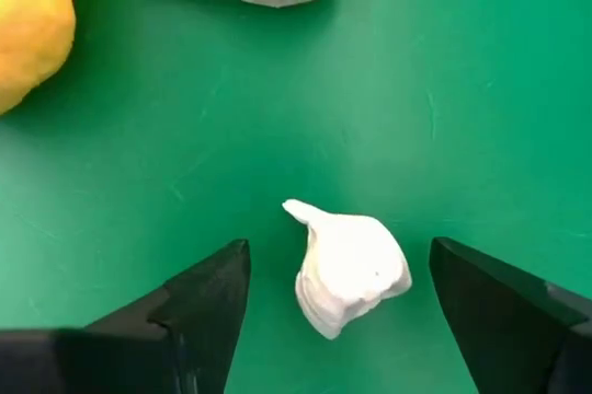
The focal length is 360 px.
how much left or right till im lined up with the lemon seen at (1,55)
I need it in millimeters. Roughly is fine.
left: 88 millimetres

